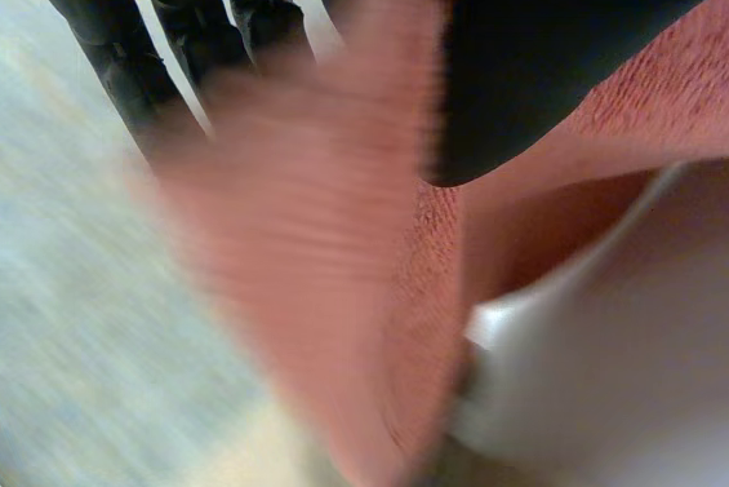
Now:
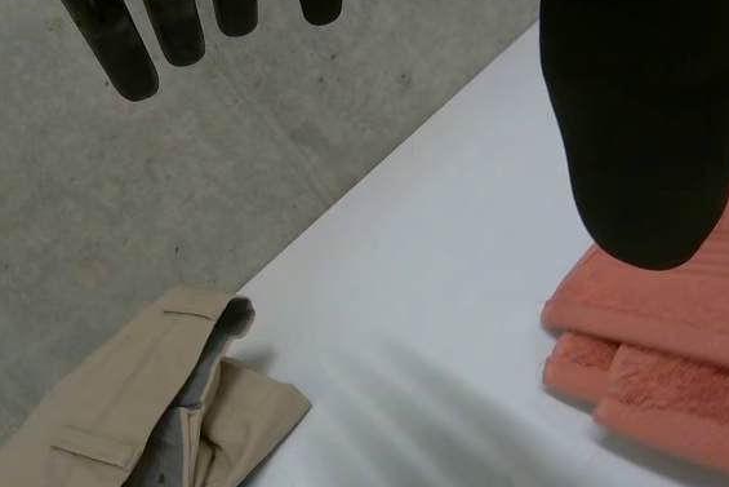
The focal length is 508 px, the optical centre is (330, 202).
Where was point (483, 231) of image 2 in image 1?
out of view
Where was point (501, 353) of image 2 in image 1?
out of view
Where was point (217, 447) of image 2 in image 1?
out of view
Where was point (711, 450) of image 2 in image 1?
out of view
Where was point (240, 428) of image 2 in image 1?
out of view
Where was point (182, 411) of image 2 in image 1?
out of view
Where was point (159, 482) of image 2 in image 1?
out of view
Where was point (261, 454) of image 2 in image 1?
out of view
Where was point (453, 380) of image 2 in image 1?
out of view
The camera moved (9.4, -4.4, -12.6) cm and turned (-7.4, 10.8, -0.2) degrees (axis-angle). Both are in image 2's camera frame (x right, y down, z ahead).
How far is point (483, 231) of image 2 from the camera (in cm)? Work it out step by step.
In image 1: out of view, so can't triangulate
Depth by eye ≈ 41.8 cm
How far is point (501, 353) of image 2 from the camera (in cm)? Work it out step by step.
In image 1: out of view, so can't triangulate
Depth by eye ≈ 30.2 cm
